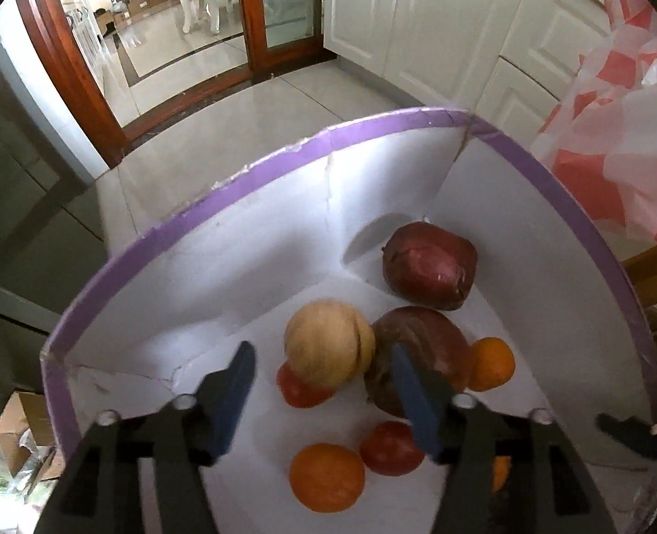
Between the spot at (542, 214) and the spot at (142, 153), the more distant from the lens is the spot at (142, 153).
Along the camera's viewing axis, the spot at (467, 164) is fifteen centimetres out.
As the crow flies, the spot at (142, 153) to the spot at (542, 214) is one hundred thirty-one centimetres.
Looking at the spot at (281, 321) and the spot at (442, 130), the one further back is the spot at (281, 321).
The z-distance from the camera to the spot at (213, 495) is twelve centimetres.
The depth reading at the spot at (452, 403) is seven centimetres.
